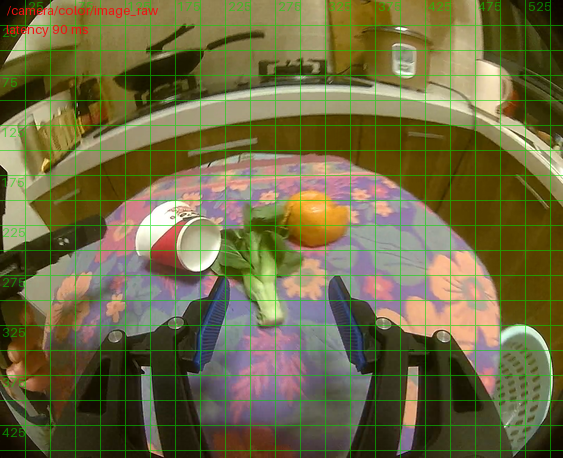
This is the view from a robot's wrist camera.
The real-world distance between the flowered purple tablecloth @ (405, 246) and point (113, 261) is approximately 360 millimeters.
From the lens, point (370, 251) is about 203 millimeters away.
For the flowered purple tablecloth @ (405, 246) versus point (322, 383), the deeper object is the flowered purple tablecloth @ (405, 246).
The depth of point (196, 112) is 336 millimeters.
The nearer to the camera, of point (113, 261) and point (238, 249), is point (238, 249).
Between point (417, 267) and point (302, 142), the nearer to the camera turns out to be point (417, 267).
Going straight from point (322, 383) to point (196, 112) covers 427 millimeters.
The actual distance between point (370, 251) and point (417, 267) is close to 53 millimeters.
